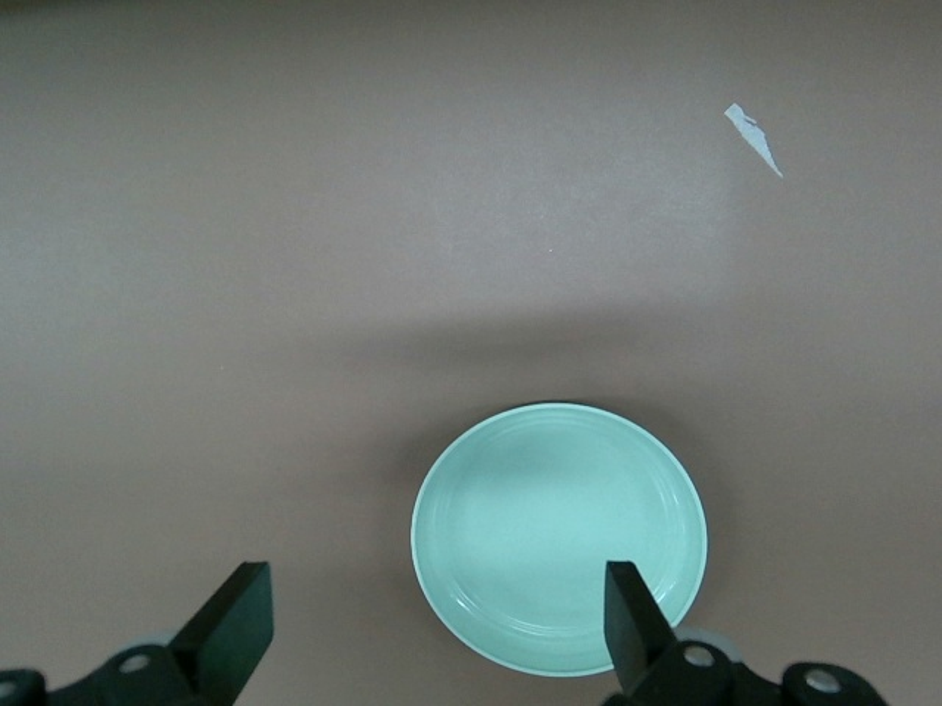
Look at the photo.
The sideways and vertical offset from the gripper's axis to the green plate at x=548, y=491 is 6 centimetres right and 5 centimetres down.
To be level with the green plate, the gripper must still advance 23 centimetres.
